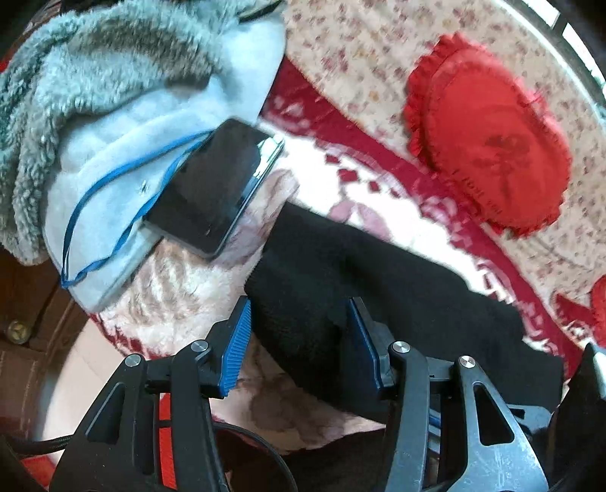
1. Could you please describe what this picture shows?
A two-fingered black gripper reaches towards a folded black cloth on a red-and-white patterned fabric, with a dark phone, a blue cord, soft light blue and grey-teal fabrics, and a red frilled item nearby.
2. Which is the far one, the black phone at x=216, y=189 or the red-and-white patterned blanket at x=379, y=163?
red-and-white patterned blanket
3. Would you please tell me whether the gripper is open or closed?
It is open
4. In this image, is the red frilled cushion at x=489, y=151 over 7 in away from the camera? (yes/no)
yes
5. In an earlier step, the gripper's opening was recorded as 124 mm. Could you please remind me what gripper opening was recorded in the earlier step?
124 mm
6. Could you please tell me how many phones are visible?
One phone
